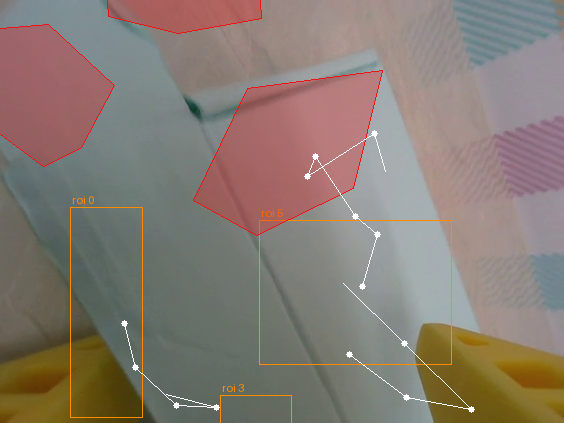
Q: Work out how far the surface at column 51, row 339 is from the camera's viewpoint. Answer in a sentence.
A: The surface at column 51, row 339 lies at roughly 3.4 inches from the camera.
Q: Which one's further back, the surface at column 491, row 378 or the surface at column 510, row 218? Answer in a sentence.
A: Given the surface at column 491, row 378 and the surface at column 510, row 218, the farther one from the lens is the surface at column 510, row 218.
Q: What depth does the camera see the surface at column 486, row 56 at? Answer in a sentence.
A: The image puts the surface at column 486, row 56 at a depth of 16.1 inches.
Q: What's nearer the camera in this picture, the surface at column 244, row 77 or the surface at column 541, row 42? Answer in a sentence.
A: Weighing the surface at column 244, row 77 against the surface at column 541, row 42 for camera distance, the nearer is the surface at column 244, row 77.
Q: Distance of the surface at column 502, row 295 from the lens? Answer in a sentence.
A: The surface at column 502, row 295 has a depth from the camera of 13.4 inches.
